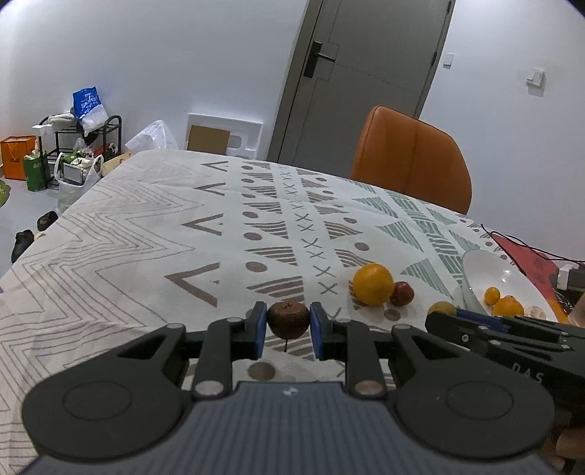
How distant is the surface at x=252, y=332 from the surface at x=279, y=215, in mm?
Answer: approx. 234 millimeters
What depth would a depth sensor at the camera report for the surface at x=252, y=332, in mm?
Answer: approx. 104 millimeters
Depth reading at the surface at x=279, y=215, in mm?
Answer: approx. 327 millimeters
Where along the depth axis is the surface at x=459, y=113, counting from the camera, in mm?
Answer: approx. 1162 millimeters
